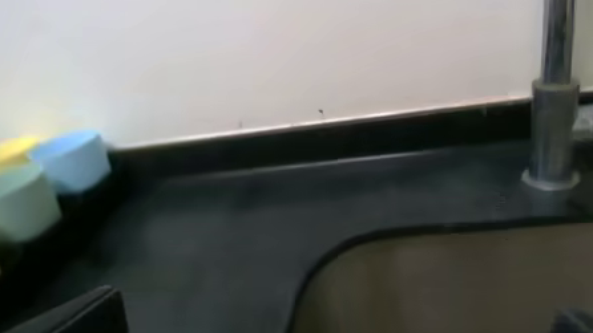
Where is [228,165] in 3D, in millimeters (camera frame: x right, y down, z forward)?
(-81, -1, 539)

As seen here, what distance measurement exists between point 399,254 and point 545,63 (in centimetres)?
19.8

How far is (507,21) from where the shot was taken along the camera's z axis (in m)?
0.42

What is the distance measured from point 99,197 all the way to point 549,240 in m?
0.46

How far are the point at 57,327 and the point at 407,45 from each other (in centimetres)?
42.8

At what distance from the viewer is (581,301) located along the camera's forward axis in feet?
1.13

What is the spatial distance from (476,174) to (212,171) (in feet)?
1.02

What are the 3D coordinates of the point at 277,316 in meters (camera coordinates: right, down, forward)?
(-0.013, 0.108, 0.315)

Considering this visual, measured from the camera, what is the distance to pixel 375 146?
487mm

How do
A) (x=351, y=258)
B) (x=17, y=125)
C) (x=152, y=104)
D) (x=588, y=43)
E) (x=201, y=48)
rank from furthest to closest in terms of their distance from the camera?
1. (x=17, y=125)
2. (x=152, y=104)
3. (x=201, y=48)
4. (x=588, y=43)
5. (x=351, y=258)

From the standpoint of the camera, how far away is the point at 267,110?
0.51 m

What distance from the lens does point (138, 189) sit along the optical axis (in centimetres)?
56.6

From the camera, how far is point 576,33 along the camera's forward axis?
1.336 ft

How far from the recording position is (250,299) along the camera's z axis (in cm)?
33.9

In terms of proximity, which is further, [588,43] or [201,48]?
[201,48]

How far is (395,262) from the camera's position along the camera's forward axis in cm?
36.6

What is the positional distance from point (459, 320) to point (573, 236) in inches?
4.72

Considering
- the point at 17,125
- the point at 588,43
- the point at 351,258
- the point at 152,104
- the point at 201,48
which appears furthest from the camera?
the point at 17,125

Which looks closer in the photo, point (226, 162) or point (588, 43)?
point (588, 43)

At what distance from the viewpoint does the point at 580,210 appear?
330mm

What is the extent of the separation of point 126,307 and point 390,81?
334 mm

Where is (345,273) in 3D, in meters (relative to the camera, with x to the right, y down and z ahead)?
(0.041, 0.090, 0.362)

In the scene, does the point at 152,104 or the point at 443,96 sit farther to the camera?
the point at 152,104
